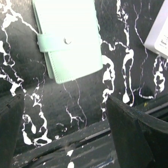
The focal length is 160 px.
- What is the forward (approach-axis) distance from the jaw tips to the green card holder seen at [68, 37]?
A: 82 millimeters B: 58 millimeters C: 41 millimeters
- A
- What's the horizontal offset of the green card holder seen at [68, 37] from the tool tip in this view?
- 4 millimeters to the right
